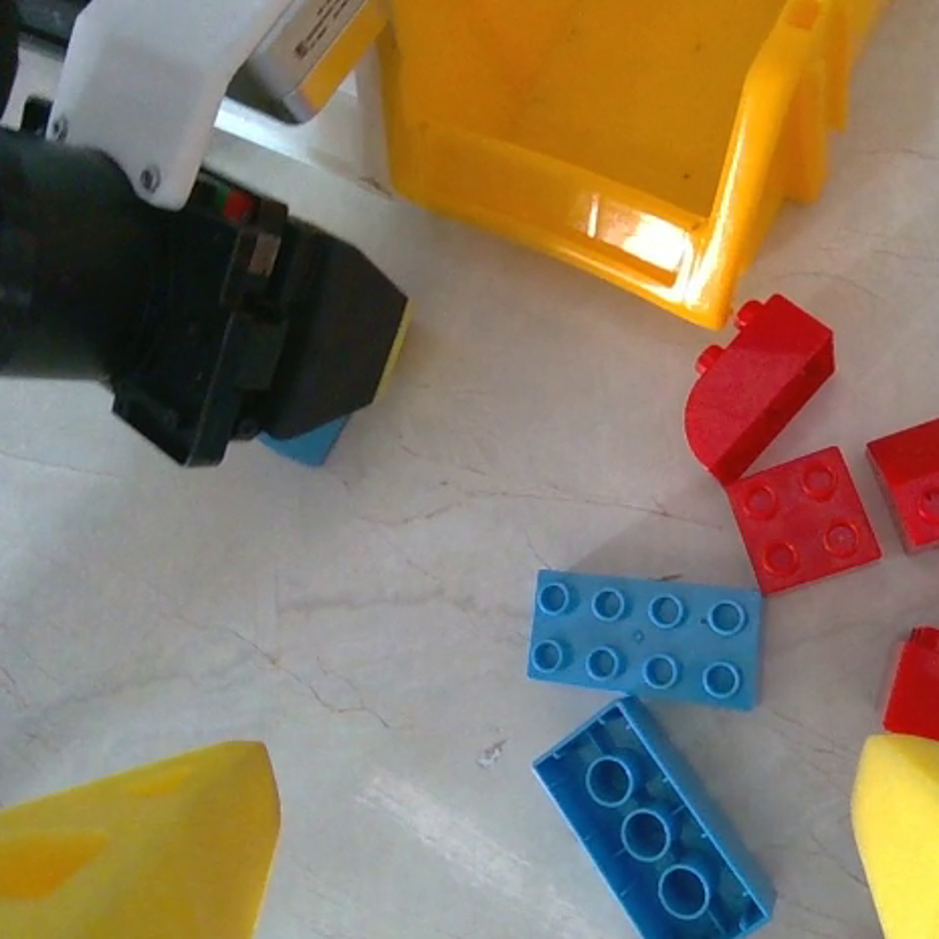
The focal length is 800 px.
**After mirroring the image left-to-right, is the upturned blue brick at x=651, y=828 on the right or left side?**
left

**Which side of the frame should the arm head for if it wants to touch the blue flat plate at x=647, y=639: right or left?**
right

